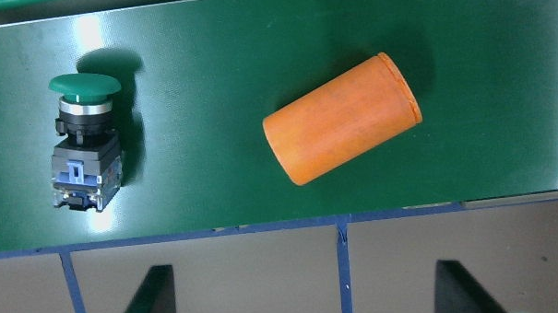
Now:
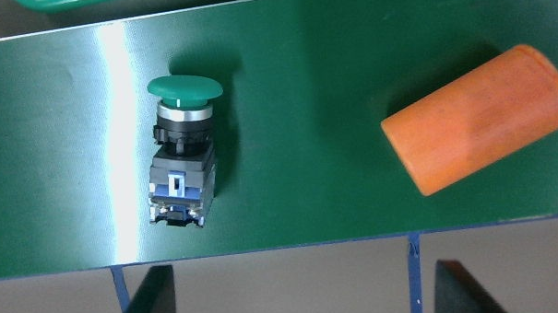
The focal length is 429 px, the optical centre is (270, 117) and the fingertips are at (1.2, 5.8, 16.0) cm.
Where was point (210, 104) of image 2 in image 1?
[109, 99]
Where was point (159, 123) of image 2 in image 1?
[60, 117]
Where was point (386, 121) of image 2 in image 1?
[266, 119]
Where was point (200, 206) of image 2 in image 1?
[97, 192]
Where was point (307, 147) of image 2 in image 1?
[205, 140]
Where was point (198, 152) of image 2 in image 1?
[98, 143]
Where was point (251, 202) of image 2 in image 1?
[155, 190]
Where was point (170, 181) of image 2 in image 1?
[70, 169]
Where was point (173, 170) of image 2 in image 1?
[72, 159]
